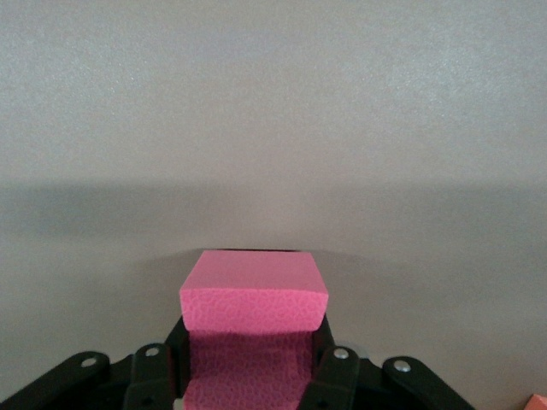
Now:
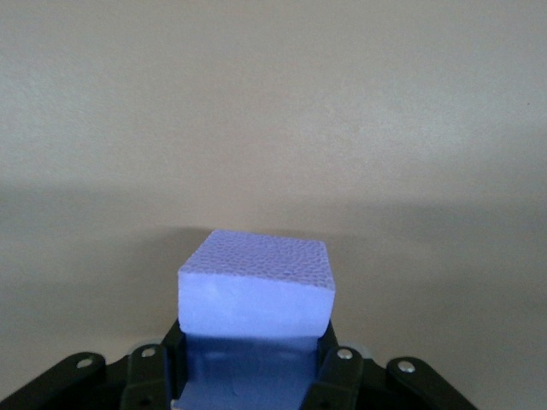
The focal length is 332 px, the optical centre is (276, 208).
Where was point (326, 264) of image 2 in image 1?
moved
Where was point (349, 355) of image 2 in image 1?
on the gripper
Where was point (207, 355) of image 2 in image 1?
moved
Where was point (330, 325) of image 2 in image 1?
on the gripper
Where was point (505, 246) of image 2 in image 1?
out of view
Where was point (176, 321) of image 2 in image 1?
on the gripper
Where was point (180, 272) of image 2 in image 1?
moved
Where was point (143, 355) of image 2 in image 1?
on the gripper
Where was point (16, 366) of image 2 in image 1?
out of view
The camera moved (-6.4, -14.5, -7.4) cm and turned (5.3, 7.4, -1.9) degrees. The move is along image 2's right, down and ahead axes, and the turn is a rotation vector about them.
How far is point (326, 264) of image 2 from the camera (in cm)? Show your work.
In image 1: it moved, so can't triangulate
Depth ≈ 14.6 cm
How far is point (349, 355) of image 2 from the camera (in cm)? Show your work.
In image 1: it moves with the camera, so can't triangulate
Depth ≈ 11.4 cm
